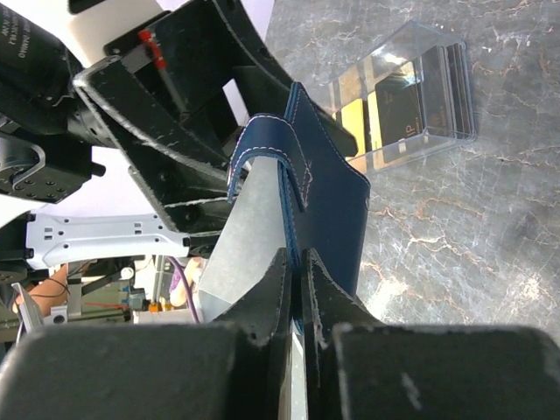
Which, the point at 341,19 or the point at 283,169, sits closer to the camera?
the point at 283,169

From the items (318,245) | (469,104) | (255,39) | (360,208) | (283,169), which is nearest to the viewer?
(283,169)

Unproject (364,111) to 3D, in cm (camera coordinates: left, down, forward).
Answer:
(-9.6, -11.1, 42.2)

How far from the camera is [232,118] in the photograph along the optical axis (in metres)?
0.254

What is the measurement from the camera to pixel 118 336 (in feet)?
0.112

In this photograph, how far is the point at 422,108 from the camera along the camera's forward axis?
0.335 m

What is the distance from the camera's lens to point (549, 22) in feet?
0.841

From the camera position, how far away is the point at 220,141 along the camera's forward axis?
24.4 centimetres

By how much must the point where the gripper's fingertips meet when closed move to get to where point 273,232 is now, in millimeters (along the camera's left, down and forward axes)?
(10, -9, 2)

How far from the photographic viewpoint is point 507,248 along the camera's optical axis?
0.926 feet

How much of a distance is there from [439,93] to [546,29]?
86mm

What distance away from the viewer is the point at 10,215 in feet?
1.228

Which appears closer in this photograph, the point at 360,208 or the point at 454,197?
the point at 360,208

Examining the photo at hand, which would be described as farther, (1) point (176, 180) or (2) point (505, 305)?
(2) point (505, 305)

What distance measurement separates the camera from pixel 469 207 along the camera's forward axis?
0.313m

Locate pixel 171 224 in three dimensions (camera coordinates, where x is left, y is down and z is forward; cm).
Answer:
(6.2, 0.8, 22.1)

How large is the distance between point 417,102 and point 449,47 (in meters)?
0.053

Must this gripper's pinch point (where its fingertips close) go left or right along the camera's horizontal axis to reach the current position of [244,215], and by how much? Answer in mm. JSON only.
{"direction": "left", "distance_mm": 22}

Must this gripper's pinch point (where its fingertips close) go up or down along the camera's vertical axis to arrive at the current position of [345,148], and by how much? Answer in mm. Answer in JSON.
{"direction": "up", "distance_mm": 56}

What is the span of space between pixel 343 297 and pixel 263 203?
2.88 inches

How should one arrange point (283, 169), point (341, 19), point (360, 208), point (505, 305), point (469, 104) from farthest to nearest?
point (341, 19), point (469, 104), point (505, 305), point (360, 208), point (283, 169)

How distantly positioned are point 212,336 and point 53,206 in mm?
581

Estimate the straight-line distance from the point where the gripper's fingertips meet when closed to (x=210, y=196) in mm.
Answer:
76

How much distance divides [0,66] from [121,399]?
24.2 centimetres

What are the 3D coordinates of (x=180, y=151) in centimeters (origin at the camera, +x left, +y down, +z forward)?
(4.7, -2.8, 18.2)

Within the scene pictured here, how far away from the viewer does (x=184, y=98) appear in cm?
21.7

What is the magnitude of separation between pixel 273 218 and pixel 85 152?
0.698ft
